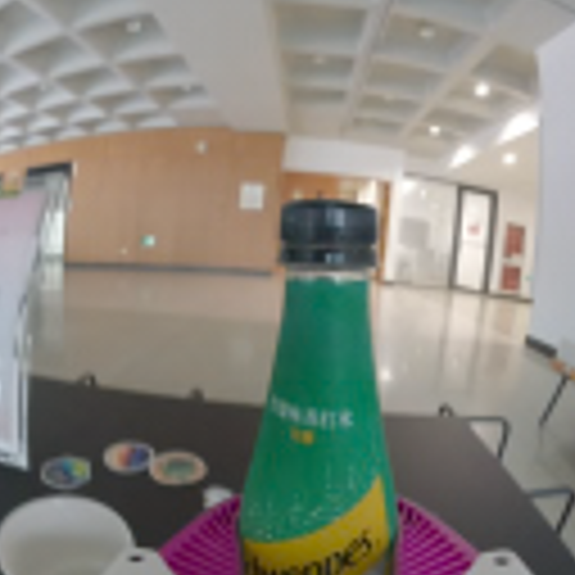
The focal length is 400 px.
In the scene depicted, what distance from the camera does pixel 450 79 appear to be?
13.200 ft

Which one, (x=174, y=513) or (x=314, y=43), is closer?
(x=174, y=513)

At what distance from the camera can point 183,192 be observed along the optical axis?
7401 mm

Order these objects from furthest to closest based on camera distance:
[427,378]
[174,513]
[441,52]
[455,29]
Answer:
[441,52] → [455,29] → [427,378] → [174,513]

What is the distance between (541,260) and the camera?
291.2 cm

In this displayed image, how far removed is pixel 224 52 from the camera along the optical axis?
3885 mm

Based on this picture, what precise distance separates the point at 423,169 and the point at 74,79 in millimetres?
6324

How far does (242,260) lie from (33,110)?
5.005 m

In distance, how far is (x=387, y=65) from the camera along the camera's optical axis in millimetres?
4542

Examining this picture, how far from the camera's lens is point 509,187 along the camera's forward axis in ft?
21.953

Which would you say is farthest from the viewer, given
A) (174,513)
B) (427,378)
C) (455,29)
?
(455,29)

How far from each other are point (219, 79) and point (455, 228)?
4.986 meters

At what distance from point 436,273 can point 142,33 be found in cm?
638.3

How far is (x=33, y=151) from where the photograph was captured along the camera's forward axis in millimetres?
7393

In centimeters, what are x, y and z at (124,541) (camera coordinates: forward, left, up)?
(18.2, 10.0, -14.3)

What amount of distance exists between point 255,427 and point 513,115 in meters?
5.747

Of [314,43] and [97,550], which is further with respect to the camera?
[314,43]

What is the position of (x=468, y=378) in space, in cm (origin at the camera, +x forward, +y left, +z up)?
(220.2, -110.8, -53.2)

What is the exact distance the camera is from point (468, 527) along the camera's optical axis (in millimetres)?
308

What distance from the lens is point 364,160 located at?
7326mm

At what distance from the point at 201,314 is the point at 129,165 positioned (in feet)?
17.108

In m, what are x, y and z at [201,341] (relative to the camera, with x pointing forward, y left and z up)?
(2.818, 0.628, -0.381)

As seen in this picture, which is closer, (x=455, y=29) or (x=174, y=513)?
(x=174, y=513)
